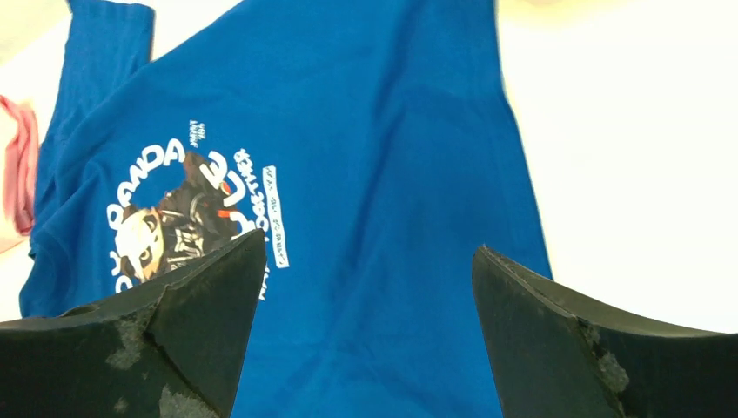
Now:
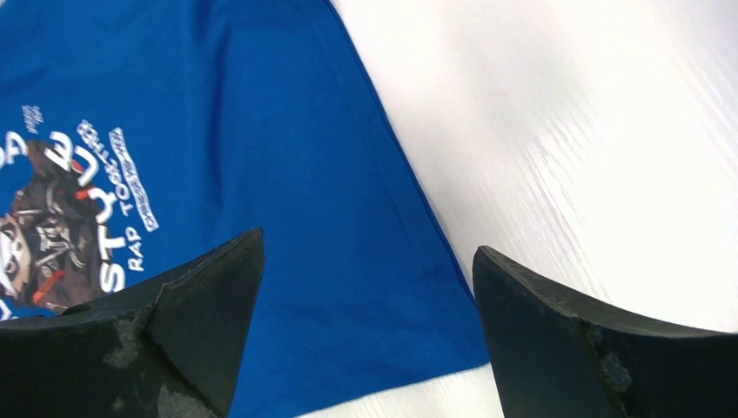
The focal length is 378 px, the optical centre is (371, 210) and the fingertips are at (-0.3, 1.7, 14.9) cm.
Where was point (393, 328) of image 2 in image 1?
out of view
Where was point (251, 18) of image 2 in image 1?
[430, 107]
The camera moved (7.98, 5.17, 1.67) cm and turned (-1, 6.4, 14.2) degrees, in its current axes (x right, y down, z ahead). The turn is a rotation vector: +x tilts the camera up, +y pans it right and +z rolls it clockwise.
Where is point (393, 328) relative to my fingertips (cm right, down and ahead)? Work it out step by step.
Same point in image 1: out of view, so can't triangulate
Estimated depth ≈ 25.1 cm
Right of the camera = (x - centre x) × depth / focal length = (393 - 371) × 25.1 / 378 = 1.5 cm
Down from the camera = (y - centre y) × depth / focal length = (328 - 210) × 25.1 / 378 = 7.8 cm
From the fingertips = (right, down, depth) - fingertips = (1.5, 7.8, 25.1) - (-0.3, 1.7, 14.9) = (1.8, 6.1, 10.2) cm
Between the fingers? no
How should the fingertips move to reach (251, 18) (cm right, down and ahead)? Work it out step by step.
Same point in image 1: (430, 107)
Lens distortion: small
Without the rotation = (430, 107) rotated by (1, -6.4, -14.2) degrees = (360, 95)
Shift in x = 360 - 251 = 109 px
Pixels from centre = 360 - 371 = -11 px
Depth = (focal length × move right - pixels from centre × move ahead) / shift = (378 × 7.98 - (-11) × 1.67) / 109 = (3016.44 - (-18.37)) / 109 = 3034.81 / 109 = 27.8 cm
Right of the camera = (x - centre x) × depth / focal length = (251 - 371) × 27.8 / 378 = -8.8 cm
Down from the camera = (y - centre y) × depth / focal length = (18 - 210) × 27.8 / 378 = -14.1 cm
From the fingertips = (right, down, depth) - fingertips = (-8.8, -14.1, 27.8) - (-0.3, 1.7, 14.9) = (-8.5, -15.8, 12.9) cm
Between the fingers? no
